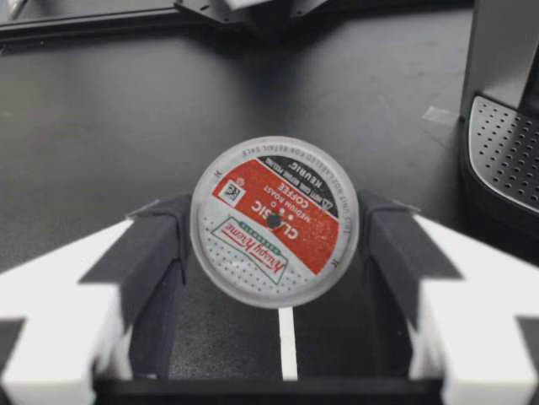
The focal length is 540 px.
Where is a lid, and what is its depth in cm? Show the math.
Location: (275, 215)
Edges: (274, 137), (274, 307)
Span in the image = 307 - 137 = 170 px
Actual span ≈ 3.8 cm
Depth = focal length × actual span / span in the image = 540 × 3.8 / 170 = 12.1 cm
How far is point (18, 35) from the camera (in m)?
0.63
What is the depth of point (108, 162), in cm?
46.6
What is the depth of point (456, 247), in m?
0.08
